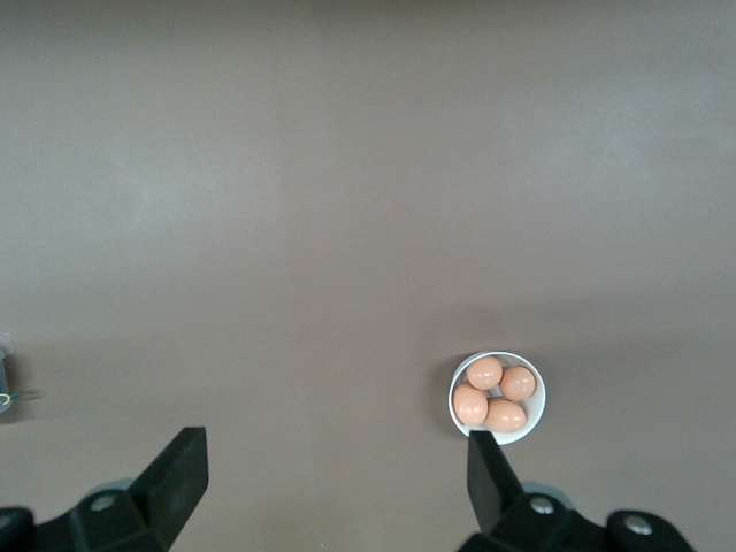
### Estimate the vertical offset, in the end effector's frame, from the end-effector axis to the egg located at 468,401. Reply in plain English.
It's 13.2 cm down.

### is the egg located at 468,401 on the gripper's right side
Yes

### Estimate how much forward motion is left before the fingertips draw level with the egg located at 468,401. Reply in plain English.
35.6 cm or so.

